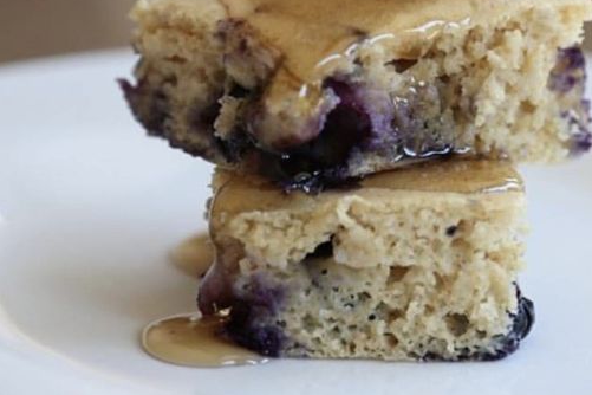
What's the distance to the stacked baked pancake square at [369, 147] from the camera position? Answer in a sentence. The stacked baked pancake square at [369, 147] has a depth from the camera of 0.388 m.
